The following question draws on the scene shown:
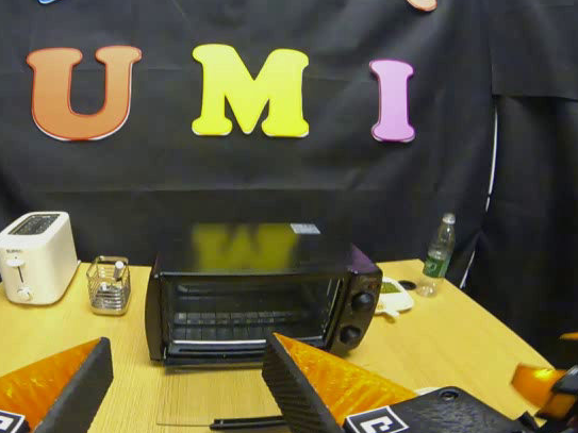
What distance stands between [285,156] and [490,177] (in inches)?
28.71

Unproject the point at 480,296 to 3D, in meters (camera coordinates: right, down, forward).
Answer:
(0.713, 0.321, 1.058)

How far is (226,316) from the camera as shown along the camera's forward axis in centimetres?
50.6

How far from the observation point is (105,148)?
723 millimetres

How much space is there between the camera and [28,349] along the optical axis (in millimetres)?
372

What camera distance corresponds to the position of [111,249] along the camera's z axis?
784 mm

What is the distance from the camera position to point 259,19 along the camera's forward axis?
2.503 feet

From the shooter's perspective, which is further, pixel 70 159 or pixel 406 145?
pixel 406 145

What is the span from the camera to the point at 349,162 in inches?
37.52

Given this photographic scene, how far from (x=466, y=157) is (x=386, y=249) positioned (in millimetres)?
425

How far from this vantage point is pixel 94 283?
0.516 m

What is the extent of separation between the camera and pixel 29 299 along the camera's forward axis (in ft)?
1.535

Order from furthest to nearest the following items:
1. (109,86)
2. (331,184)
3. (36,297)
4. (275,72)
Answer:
(331,184), (275,72), (109,86), (36,297)

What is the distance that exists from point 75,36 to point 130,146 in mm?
370

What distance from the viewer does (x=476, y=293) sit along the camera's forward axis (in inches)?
42.73

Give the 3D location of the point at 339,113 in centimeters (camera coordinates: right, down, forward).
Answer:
(15.1, -31.9, 90.6)

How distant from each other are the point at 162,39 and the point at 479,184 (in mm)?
1082

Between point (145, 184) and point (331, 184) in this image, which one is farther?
point (331, 184)

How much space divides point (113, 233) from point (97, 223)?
51 millimetres

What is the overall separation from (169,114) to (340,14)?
1.974 feet

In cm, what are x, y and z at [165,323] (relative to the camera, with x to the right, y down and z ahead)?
(-15.6, 16.5, 40.9)

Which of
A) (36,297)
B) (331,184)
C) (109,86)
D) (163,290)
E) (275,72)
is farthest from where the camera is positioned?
(331,184)

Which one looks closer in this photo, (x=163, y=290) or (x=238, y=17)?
(x=163, y=290)
